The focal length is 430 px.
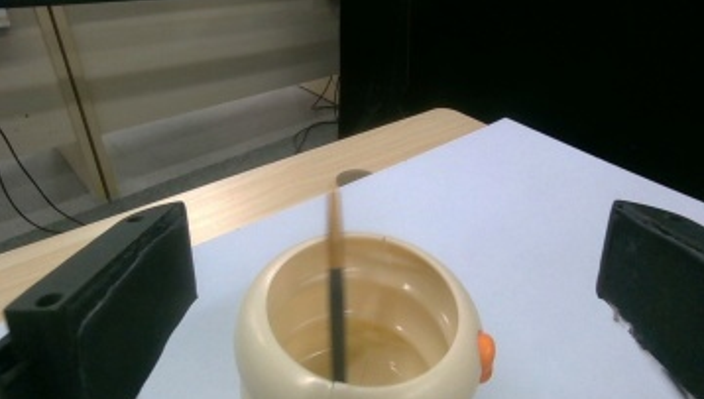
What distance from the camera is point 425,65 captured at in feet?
4.55

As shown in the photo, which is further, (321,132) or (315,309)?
(321,132)

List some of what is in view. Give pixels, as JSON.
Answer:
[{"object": "cup", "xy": [358, 344]}]

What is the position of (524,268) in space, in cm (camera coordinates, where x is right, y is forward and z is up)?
(13.7, 33.9, -5.4)

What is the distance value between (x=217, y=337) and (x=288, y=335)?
0.08 meters

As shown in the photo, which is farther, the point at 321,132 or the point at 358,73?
the point at 321,132

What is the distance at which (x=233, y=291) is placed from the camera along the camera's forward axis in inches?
11.69

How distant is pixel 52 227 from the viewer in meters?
1.31

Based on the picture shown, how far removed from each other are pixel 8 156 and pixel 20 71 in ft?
0.78

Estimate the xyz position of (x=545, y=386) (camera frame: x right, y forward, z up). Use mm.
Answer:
(116, 256, -112)

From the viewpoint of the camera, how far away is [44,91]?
3.725ft

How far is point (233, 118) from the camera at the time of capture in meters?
1.79

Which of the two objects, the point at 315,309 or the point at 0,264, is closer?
the point at 315,309

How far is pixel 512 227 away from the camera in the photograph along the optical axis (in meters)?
0.38

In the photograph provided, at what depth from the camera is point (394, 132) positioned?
56.1cm

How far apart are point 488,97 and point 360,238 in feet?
3.68

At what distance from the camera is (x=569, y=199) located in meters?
0.42

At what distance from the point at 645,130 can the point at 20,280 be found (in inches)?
41.50
